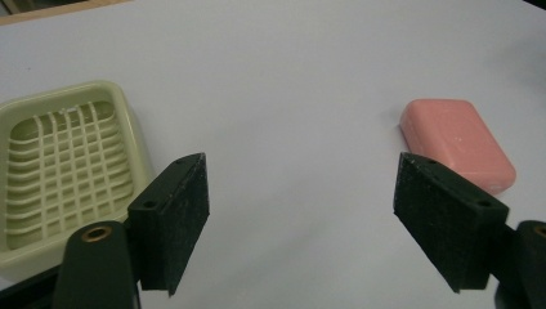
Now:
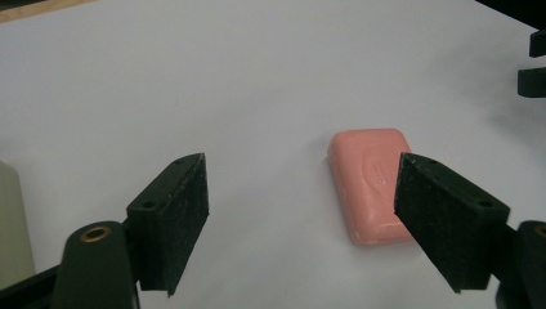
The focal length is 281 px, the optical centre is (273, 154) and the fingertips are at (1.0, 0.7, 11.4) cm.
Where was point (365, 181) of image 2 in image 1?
[443, 138]
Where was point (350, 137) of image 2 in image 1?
[426, 104]
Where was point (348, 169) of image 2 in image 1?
[425, 128]
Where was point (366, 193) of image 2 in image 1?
[444, 147]
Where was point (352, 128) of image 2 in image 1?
[426, 97]
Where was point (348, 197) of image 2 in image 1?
[426, 151]
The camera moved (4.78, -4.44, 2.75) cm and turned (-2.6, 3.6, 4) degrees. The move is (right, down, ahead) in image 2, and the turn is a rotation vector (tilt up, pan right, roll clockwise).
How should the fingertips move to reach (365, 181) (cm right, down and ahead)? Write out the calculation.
Same point in image 1: (443, 138)
Lens distortion: small
Without the rotation = (443, 138) rotated by (2.6, -3.6, -4) degrees = (419, 115)
Disparity in y = 115 - 181 = -66 px
Pixels from centre = 115 - 154 = -39 px
Depth = (focal length × move down - pixels from centre × move ahead) / disparity = (281 × (-4.44) - (-39) × 2.75) / (-66) = (-1247.64 - (-107.25)) / (-66) = -1140.39 / (-66) = 17.3 cm
Right of the camera = (x - centre x) × depth / focal length = (365 - 273) × 17.3 / 281 = 5.7 cm
Down from the camera = (y - centre y) × depth / focal length = (181 - 154) × 17.3 / 281 = 1.7 cm
Offset = (right, down, depth) - fingertips = (5.7, 1.7, 17.3) - (1.0, 0.7, 11.4) = (4.7, 1.0, 5.9) cm
Would closing now pinch that exact spot? no
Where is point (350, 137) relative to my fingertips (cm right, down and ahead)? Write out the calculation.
Same point in image 1: (426, 104)
Lens distortion: small
Without the rotation = (426, 104) rotated by (2.6, -3.6, -4) degrees = (401, 83)
Disparity in y = 83 - 137 = -54 px
Pixels from centre = 83 - 154 = -71 px
Depth = (focal length × move down - pixels from centre × move ahead) / disparity = (281 × (-4.44) - (-71) × 2.75) / (-54) = (-1247.64 - (-195.25)) / (-54) = -1052.39 / (-54) = 19.5 cm
Right of the camera = (x - centre x) × depth / focal length = (350 - 273) × 19.5 / 281 = 5.3 cm
Down from the camera = (y - centre y) × depth / focal length = (137 - 154) × 19.5 / 281 = -1.2 cm
Offset = (right, down, depth) - fingertips = (5.3, -1.2, 19.5) - (1.0, 0.7, 11.4) = (4.3, -1.9, 8.1) cm
Would closing now pinch that exact spot? no
